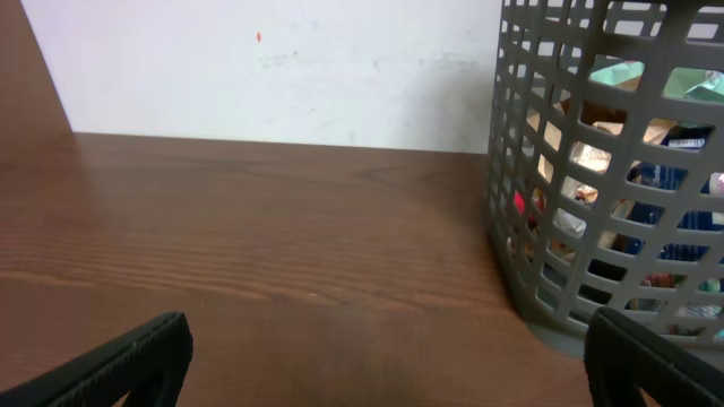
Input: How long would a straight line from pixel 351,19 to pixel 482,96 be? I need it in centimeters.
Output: 23.1 centimeters
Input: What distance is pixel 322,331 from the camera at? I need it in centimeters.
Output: 29.8 centimeters
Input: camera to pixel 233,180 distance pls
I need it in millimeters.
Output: 511 millimeters
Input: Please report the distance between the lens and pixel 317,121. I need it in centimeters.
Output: 61.1 centimeters
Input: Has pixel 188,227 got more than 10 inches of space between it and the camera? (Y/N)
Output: Y
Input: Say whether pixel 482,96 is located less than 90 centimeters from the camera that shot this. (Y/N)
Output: Y
